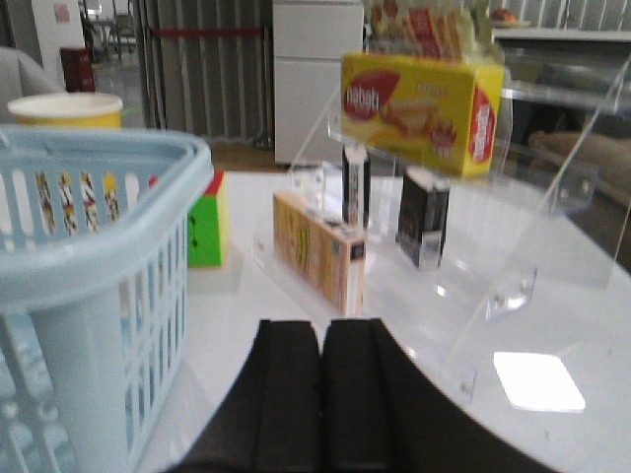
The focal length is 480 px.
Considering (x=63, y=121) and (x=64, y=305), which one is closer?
(x=64, y=305)

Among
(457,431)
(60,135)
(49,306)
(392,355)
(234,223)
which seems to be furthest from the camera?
(234,223)

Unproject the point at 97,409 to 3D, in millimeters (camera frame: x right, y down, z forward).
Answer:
(-120, 103, 273)

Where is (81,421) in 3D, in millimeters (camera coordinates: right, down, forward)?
(-127, 108, 270)

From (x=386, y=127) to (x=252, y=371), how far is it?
449 millimetres

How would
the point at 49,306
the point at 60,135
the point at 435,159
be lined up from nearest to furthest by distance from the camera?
the point at 49,306
the point at 60,135
the point at 435,159

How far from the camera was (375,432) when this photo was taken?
7.9cm

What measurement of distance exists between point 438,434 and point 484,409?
13.93 inches

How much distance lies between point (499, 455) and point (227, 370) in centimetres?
38.0

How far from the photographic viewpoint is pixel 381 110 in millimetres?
516

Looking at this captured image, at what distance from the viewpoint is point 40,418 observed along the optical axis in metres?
0.265

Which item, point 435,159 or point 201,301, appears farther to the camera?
point 201,301

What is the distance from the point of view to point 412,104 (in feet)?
1.555

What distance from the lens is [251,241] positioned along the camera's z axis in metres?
0.654

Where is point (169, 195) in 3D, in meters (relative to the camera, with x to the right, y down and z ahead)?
(-0.082, -0.017, 0.279)

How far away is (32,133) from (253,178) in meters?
0.504

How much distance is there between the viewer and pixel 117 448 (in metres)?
0.297

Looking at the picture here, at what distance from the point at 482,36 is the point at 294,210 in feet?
0.833

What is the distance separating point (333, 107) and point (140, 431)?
40.8 cm

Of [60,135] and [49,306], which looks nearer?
[49,306]

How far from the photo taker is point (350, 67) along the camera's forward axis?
1.786ft

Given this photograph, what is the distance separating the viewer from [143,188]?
0.406m

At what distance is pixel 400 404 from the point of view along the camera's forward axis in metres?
0.081
